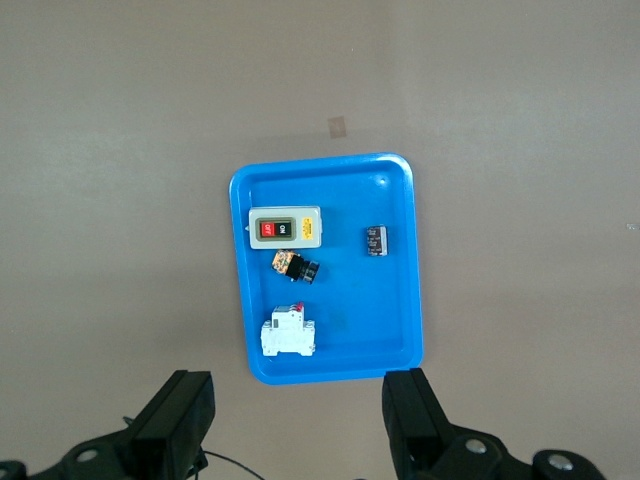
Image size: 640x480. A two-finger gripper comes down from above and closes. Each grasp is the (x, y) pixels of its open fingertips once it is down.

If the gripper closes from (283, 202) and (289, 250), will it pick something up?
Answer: Yes

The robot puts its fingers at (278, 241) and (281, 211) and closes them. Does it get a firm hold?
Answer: No

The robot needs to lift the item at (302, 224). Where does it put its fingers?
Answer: [[286, 200], [287, 252]]

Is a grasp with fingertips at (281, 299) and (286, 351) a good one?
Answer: Yes

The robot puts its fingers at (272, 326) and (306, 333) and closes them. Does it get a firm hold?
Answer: No

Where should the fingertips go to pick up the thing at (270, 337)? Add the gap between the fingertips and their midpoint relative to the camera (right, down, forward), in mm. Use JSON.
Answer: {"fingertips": [[261, 322], [318, 337]], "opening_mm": 90, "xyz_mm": [-51, 131, 596]}

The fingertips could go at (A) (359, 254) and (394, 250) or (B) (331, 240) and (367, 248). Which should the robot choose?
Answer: A

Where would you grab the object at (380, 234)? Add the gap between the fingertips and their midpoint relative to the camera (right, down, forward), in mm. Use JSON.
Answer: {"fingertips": [[360, 240], [391, 239]], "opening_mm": 46, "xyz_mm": [79, -7, 579]}

